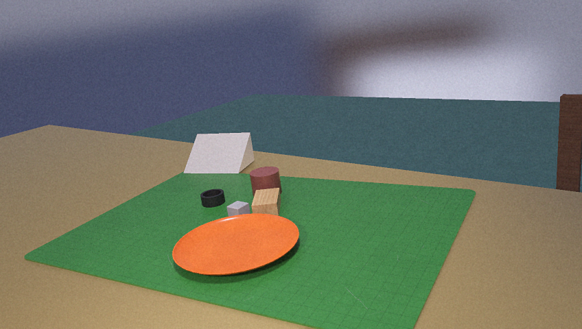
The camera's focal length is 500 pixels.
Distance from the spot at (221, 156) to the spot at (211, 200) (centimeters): 20
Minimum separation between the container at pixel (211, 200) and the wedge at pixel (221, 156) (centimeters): 12
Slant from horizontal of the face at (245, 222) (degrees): 23
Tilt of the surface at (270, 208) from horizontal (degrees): 90
